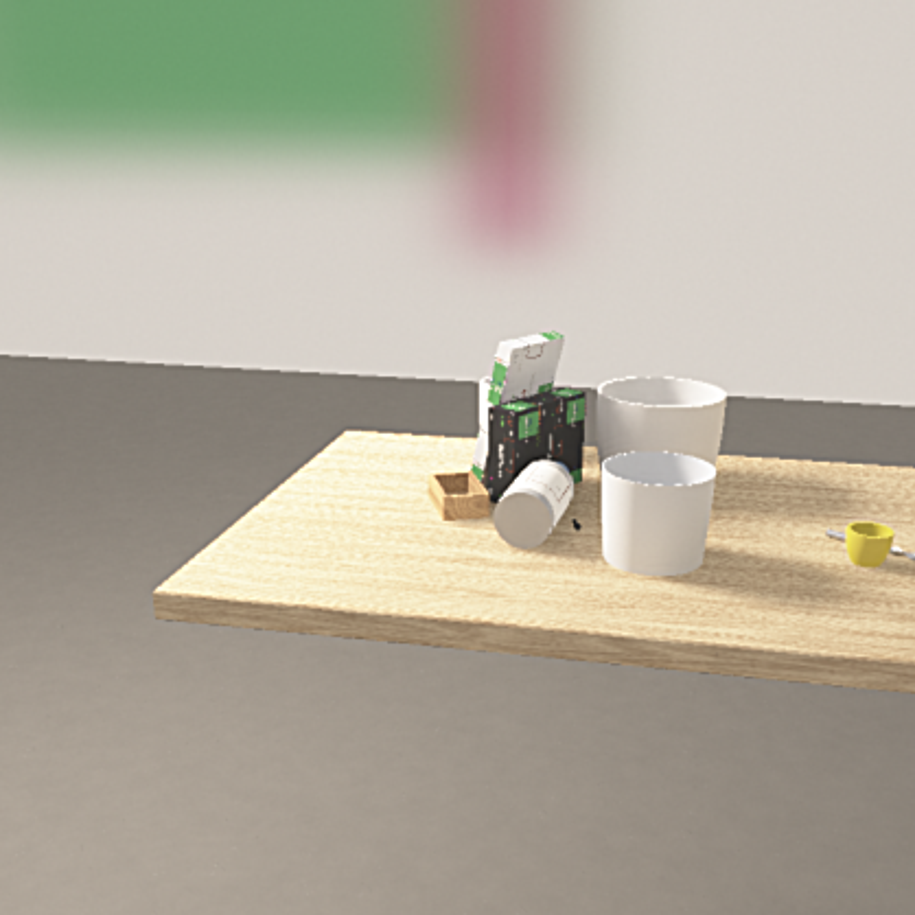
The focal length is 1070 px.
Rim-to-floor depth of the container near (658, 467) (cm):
9
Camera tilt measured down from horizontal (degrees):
17
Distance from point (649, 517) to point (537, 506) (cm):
12
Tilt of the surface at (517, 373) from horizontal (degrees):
76
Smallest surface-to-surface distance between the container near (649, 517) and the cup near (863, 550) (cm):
14
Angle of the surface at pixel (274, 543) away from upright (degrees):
90
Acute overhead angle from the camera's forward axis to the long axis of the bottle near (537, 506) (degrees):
17
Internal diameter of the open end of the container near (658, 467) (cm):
11
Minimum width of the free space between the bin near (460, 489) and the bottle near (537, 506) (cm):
3
